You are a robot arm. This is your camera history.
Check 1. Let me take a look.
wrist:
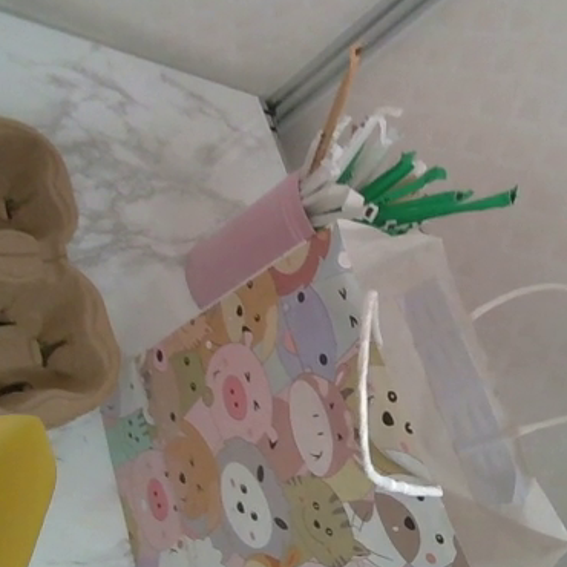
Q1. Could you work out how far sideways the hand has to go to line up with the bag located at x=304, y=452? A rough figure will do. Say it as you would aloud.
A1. left three centimetres

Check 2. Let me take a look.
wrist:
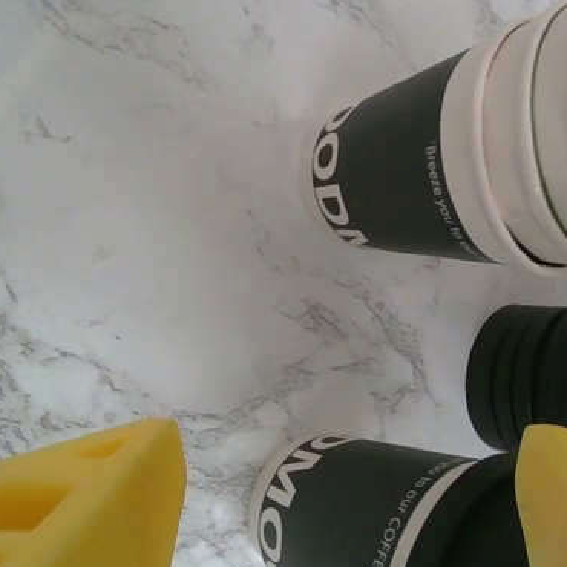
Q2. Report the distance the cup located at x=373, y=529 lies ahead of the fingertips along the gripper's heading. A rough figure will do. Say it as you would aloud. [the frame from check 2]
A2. five centimetres

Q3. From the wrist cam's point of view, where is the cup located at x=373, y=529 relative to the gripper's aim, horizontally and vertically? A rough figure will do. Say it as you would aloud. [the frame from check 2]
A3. right one centimetre, down nine centimetres

